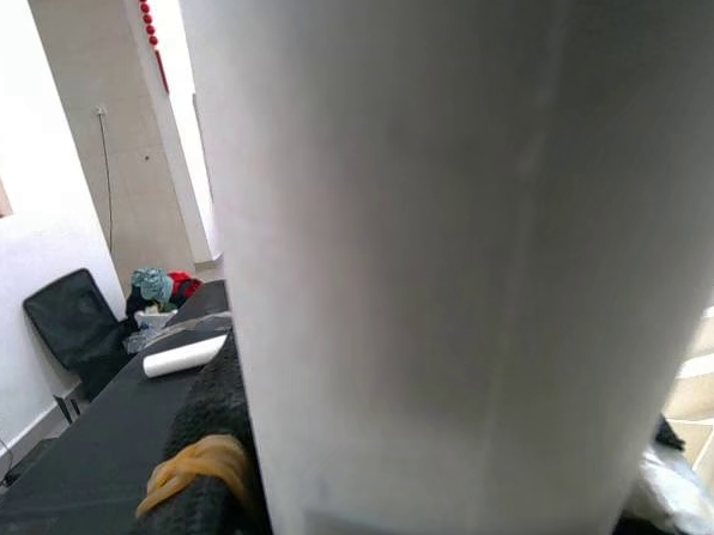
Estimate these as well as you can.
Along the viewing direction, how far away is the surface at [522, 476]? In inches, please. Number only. 2.1
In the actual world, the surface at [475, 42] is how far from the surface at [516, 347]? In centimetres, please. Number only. 2.8
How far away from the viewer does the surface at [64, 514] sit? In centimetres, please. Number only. 39.6
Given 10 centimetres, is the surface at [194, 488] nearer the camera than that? Yes
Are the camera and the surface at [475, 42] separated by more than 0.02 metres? Yes
